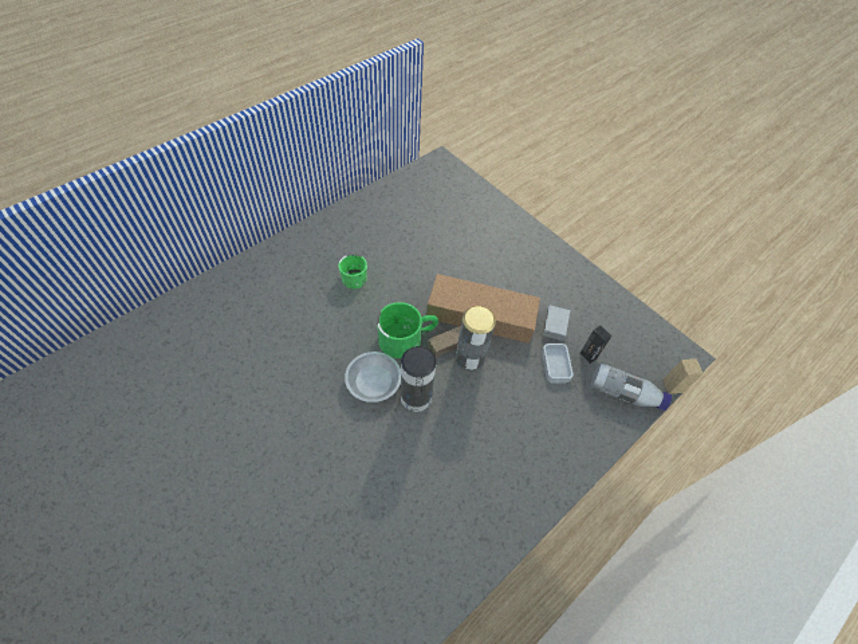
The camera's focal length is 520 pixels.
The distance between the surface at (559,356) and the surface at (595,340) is 0.077 m.
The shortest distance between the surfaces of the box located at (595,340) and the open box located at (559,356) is 0.026 m.
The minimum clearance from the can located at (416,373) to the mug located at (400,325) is 0.055 m.
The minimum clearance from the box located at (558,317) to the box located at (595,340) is 0.037 m.
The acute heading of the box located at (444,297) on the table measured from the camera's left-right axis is 14°.
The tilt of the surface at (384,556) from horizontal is 0°.
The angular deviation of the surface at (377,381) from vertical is 90°.
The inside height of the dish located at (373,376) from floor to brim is 0.017 m.
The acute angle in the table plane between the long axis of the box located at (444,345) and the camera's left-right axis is 28°.
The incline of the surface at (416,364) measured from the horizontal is 1°.
